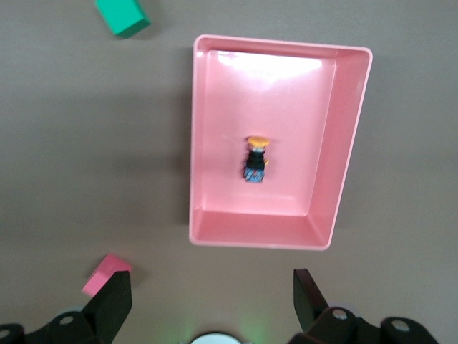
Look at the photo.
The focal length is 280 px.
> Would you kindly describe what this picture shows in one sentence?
A small toy figurine lies in a pink tray on a grey surface, with a green block and a pink block nearby and two black gripper fingers at the bottom edge.
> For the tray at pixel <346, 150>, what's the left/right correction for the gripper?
194 mm to the right
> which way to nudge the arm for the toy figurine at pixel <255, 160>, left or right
right
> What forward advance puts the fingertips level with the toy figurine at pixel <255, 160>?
approximately 334 mm
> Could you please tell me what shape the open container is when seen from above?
It is roughly rectangular with rounded corners.
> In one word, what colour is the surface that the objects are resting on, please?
Grey
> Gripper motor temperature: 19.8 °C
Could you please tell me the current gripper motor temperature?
The gripper motor temperature is 19.8 °C.
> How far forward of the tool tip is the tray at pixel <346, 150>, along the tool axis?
approximately 274 mm
